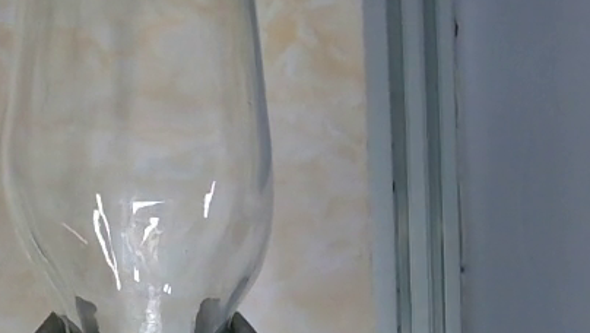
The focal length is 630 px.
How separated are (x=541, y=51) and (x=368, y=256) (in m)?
0.13

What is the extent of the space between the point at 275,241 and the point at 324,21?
0.10 m

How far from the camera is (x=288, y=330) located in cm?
28.6

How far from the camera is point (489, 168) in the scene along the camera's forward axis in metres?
0.36

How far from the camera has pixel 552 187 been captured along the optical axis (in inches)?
12.95

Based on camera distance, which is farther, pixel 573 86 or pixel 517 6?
pixel 517 6

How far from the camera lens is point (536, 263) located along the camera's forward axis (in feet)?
1.09

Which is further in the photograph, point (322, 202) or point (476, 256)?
point (476, 256)

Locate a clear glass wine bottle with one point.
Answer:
[136, 132]

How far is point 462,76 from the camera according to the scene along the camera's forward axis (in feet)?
1.26

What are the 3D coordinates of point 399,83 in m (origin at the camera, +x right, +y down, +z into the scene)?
(0.049, -0.040, 0.333)

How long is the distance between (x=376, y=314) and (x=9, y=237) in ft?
0.56

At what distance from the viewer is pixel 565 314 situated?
1.040ft

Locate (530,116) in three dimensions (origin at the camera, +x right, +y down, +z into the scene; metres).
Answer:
(0.114, -0.024, 0.345)

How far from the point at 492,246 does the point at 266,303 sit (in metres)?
0.14

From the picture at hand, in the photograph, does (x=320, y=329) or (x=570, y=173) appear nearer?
(x=320, y=329)

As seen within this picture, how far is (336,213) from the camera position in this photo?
30.0cm

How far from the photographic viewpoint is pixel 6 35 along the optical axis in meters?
0.25
